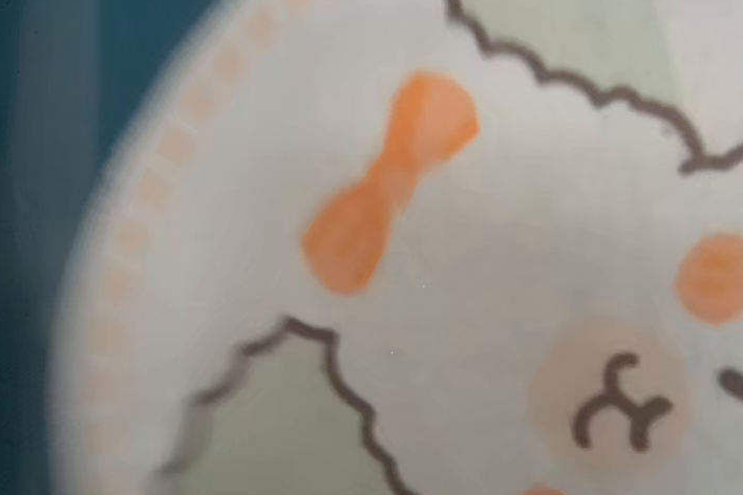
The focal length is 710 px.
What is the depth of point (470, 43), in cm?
10.1
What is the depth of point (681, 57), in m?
0.095
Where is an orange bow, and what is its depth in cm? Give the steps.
Position in the image: (433, 121)
Edges: (323, 283), (457, 83)
Size in the image = sqrt((457 - 323)^2 + (283 - 83)^2) = 241 px
Physical size ≈ 3.3 cm
Distance = focal length * physical size / size in the image = 710 * 3.3 / 241 = 9.7 cm
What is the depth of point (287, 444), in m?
0.099
